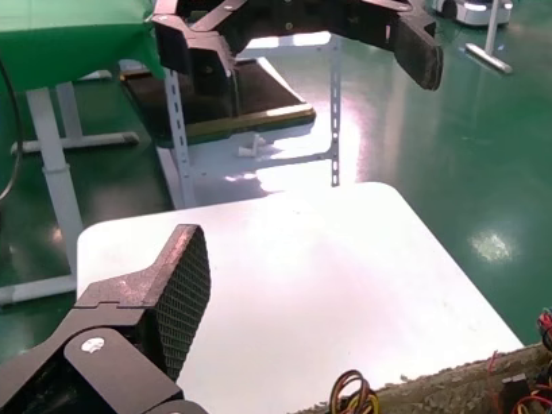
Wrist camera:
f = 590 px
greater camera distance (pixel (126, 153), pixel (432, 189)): Pixel (126, 153)
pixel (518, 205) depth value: 2.13 m
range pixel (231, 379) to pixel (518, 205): 1.71 m
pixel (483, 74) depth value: 3.17 m
